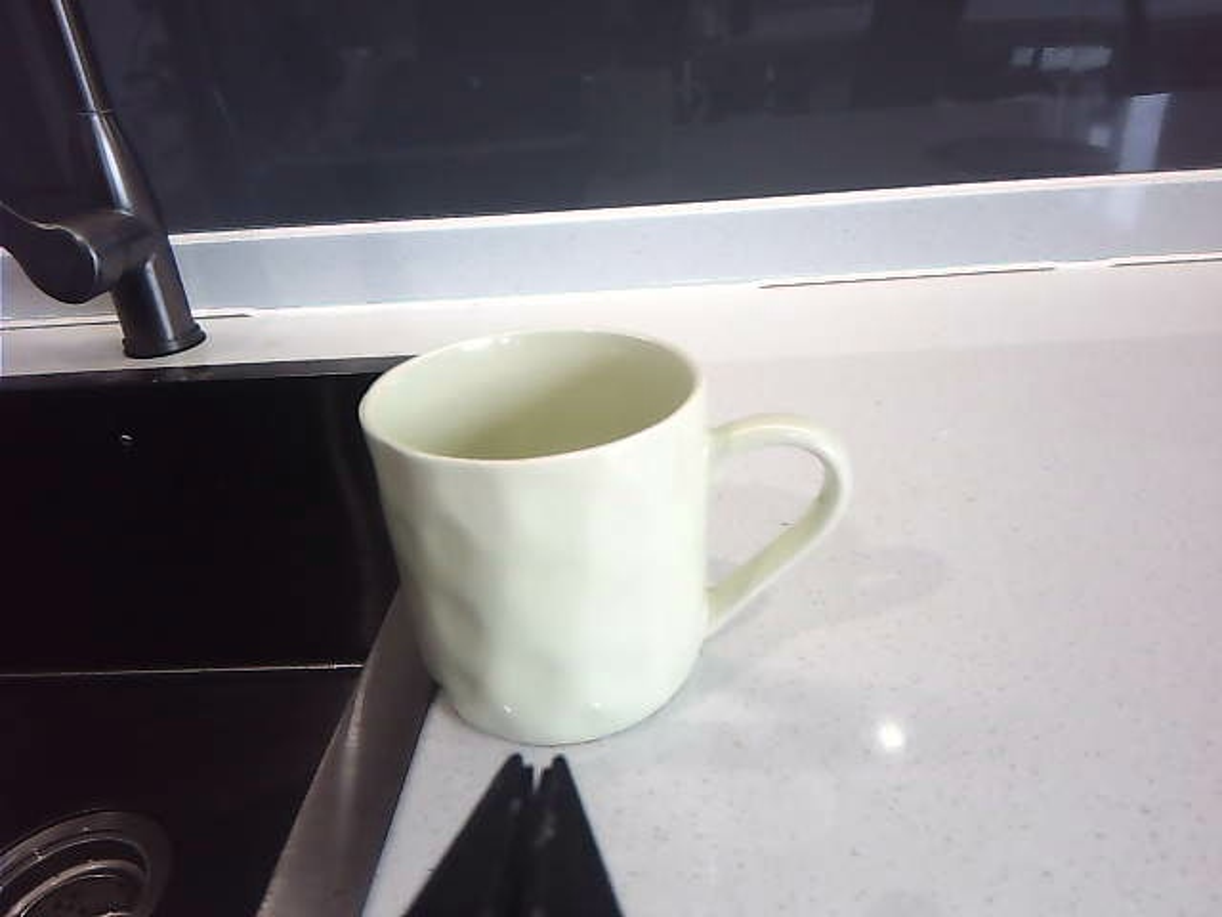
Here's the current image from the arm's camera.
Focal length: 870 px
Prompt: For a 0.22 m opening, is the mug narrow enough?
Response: Yes.

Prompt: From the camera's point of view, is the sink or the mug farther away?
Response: The sink.

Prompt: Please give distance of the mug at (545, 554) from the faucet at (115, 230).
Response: 0.428 m.

